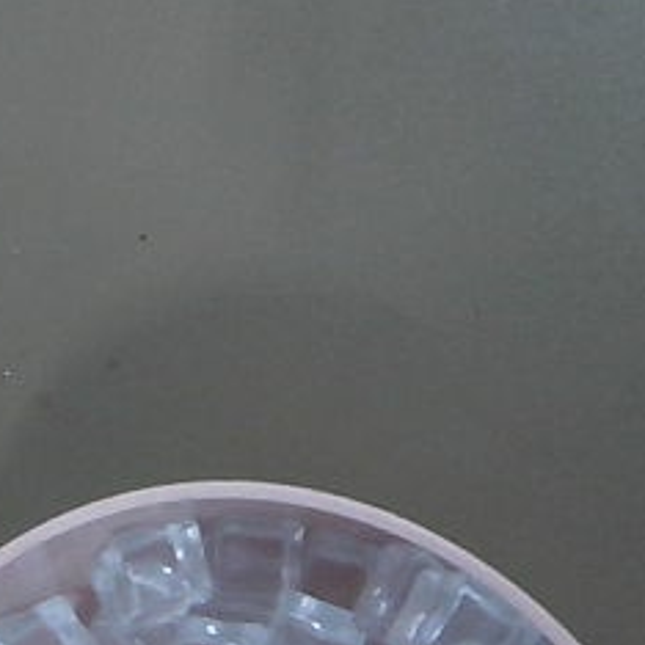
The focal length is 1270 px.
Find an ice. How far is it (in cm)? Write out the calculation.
Pixel: (150, 574)
Edges: (93, 589), (206, 561)
Span in the image = √((206 - 93)² + (589 - 561)²) = 116 px
Physical span ≈ 2.8 cm
Depth = focal length × physical span / span in the image = 1270 × 2.8 / 116 = 30.7 cm
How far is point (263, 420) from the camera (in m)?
0.374
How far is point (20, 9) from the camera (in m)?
0.408
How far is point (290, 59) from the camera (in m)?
0.387
